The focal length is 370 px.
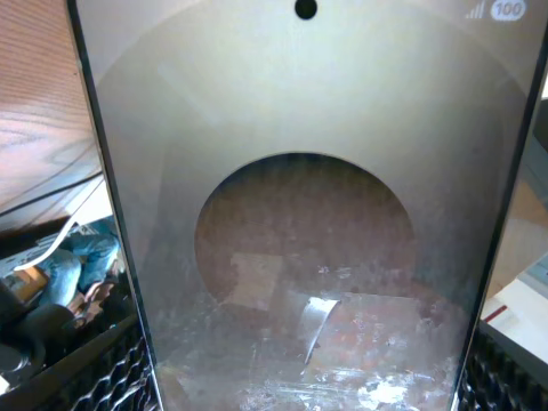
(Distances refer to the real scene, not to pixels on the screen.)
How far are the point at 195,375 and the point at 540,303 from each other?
2915mm

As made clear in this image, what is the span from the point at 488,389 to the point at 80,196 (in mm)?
615

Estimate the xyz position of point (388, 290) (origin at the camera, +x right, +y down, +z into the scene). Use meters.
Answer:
(0.026, 0.019, 0.083)

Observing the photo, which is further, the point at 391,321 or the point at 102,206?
the point at 102,206

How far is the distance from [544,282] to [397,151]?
9.860ft

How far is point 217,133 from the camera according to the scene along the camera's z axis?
73mm

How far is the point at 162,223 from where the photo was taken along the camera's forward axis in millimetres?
82

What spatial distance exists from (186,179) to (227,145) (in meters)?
0.01

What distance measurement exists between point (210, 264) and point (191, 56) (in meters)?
0.04

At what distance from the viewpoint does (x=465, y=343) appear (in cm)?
8.5

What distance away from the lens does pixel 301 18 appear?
0.06 m

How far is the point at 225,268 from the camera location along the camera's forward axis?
0.09m

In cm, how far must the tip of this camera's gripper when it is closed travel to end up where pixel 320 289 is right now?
1.8

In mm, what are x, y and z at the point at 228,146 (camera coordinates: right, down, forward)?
(-9, -12, 74)

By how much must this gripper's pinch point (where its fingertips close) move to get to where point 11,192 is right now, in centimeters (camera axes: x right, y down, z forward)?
(-28.4, -4.8, 32.0)

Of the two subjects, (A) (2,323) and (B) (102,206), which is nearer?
(A) (2,323)

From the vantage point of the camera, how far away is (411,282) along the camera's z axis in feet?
0.27

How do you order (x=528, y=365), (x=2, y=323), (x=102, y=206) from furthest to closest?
1. (x=102, y=206)
2. (x=2, y=323)
3. (x=528, y=365)

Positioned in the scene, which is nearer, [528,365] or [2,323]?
[528,365]

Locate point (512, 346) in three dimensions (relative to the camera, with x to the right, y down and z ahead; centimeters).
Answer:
(5.0, 2.9, 7.3)

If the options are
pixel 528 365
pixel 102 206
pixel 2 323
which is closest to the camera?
pixel 528 365

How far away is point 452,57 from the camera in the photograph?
0.200 ft

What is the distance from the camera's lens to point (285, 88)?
0.07 m

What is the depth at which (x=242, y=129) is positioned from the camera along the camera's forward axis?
0.236 feet

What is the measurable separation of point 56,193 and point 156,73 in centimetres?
50.7

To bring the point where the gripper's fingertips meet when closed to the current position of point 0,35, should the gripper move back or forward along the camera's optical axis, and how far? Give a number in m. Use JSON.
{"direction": "forward", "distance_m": 0.137}

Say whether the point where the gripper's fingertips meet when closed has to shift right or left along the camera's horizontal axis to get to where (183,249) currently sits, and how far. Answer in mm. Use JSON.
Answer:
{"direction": "left", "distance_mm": 27}
